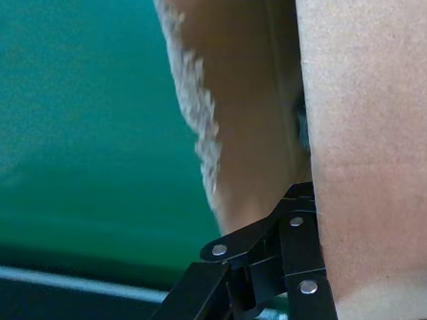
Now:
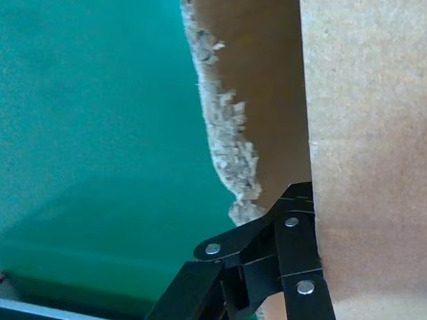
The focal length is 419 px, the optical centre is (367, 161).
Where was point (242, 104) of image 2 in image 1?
[201, 60]
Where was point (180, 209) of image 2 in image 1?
[150, 171]
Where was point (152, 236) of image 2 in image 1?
[122, 198]
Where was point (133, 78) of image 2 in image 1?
[94, 40]
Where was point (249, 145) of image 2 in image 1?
[208, 92]
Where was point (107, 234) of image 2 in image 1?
[76, 198]
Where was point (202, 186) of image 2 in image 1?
[171, 148]
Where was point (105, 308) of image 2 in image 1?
[78, 270]
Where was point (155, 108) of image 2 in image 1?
[119, 71]
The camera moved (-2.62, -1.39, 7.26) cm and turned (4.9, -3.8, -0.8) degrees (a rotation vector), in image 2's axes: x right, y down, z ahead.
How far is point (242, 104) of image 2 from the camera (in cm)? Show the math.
In image 1: (201, 60)
Lens distortion: small
Corrected for the turn = (201, 60) rotated by (-4.9, 3.8, 0.8) degrees = (236, 97)
Disparity in y = 97 − 104 = -7 px, too small to triangulate
Depth by eye ≈ 19.9 cm
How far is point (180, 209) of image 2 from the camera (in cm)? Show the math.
In image 1: (150, 171)
Lens distortion: small
Corrected for the turn = (150, 171) rotated by (-4.9, 3.8, 0.8) degrees = (183, 203)
Disparity in y = 203 − 209 = -6 px, too small to triangulate
Depth by eye ≈ 161.7 cm
